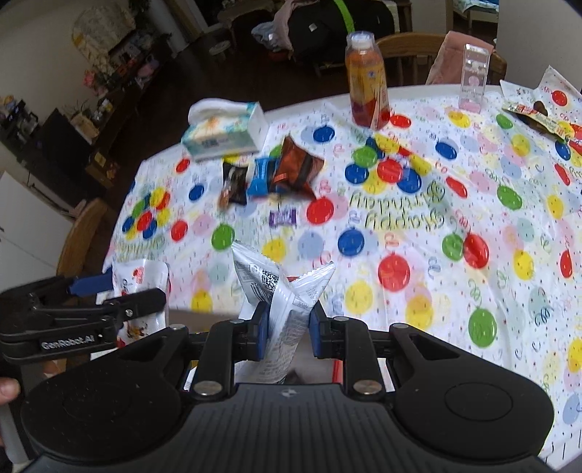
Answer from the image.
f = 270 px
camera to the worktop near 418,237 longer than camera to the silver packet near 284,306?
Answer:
yes
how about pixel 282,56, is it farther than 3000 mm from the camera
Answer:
no
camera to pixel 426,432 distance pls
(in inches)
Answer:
1.5 in
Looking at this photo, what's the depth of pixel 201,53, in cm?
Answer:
296.3 cm
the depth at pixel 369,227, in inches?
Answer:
15.1 in
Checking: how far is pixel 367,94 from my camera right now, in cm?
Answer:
39.3 cm
